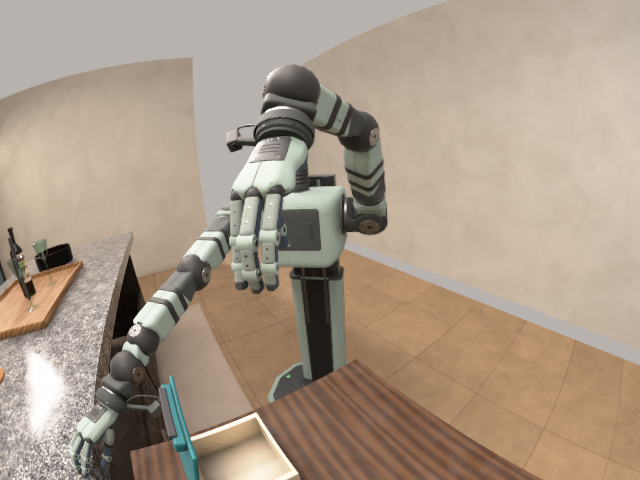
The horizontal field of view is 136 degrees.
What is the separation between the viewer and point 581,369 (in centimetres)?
107.8

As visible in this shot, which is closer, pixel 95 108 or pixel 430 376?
pixel 430 376

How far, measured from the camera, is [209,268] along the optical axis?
62.8cm

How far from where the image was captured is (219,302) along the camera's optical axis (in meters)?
2.500

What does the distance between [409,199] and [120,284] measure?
276.9 centimetres

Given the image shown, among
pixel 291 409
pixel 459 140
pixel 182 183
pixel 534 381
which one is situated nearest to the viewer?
pixel 291 409

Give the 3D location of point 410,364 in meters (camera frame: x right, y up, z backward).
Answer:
(0.593, -0.816, -1.574)

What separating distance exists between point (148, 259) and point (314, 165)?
291.3cm

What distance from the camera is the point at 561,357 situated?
1254mm

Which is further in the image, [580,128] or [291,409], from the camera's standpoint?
[580,128]

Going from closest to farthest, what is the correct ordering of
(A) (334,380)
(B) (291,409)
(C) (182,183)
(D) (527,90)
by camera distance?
(B) (291,409) → (A) (334,380) → (D) (527,90) → (C) (182,183)

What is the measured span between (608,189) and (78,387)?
9.420ft

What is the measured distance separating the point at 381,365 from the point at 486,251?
1.501 m

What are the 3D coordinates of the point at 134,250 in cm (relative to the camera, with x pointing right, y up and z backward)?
(-248.6, -14.1, -302.9)

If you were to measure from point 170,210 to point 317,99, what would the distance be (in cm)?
355.5

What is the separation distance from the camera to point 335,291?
3.387ft

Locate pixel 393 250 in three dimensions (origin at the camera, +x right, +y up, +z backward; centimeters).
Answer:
(91.4, -13.1, -327.3)

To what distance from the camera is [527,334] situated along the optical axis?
5.213 feet

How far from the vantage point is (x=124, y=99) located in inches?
97.64

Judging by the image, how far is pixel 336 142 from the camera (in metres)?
3.685

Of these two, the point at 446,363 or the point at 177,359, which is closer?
the point at 446,363

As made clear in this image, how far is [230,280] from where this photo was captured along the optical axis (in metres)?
2.971

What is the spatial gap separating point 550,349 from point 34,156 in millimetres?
5651
